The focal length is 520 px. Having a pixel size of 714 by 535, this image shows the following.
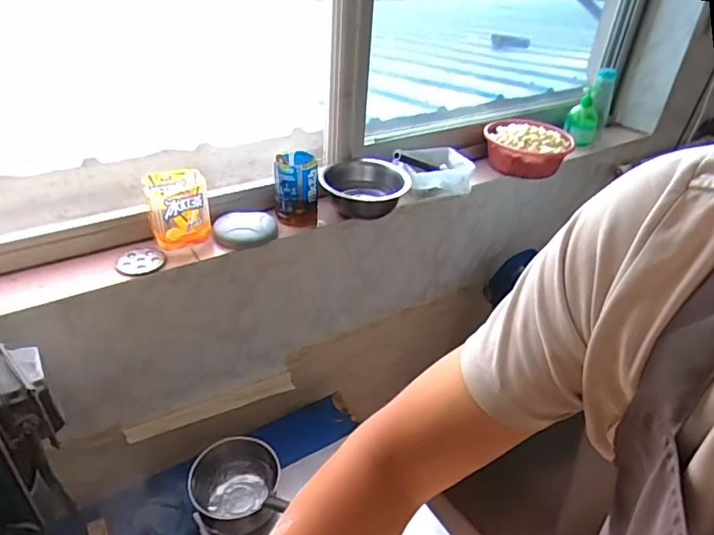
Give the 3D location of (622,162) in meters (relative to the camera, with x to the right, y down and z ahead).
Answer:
(0.810, -0.320, 1.597)

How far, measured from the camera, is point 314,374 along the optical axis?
1.245 metres

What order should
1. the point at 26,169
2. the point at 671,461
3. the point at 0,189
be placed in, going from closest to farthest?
the point at 671,461
the point at 0,189
the point at 26,169

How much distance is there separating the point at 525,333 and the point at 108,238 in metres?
0.841

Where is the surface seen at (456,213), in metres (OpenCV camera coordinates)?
(0.239, -0.130, 1.254)

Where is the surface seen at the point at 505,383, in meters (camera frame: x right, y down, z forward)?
(0.096, 0.075, 0.339)

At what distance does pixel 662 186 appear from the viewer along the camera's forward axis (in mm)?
282

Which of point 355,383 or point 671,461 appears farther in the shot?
point 355,383

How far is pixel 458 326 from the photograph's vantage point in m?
1.471

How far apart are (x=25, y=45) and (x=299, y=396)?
86.0cm

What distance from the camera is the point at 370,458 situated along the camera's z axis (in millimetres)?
382

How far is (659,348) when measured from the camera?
270 mm

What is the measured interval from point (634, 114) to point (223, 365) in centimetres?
137.8

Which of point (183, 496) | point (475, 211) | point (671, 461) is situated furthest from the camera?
point (475, 211)

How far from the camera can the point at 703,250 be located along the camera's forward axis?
26.3 cm

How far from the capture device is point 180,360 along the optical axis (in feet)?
3.365

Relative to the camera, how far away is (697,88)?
1.525m

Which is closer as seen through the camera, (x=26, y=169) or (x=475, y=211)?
(x=26, y=169)

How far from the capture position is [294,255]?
104.2 centimetres

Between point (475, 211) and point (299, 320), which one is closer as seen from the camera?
point (299, 320)

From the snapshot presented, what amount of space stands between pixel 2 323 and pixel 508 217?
113.2 cm

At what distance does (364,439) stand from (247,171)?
772mm

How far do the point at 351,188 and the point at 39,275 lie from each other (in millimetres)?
609
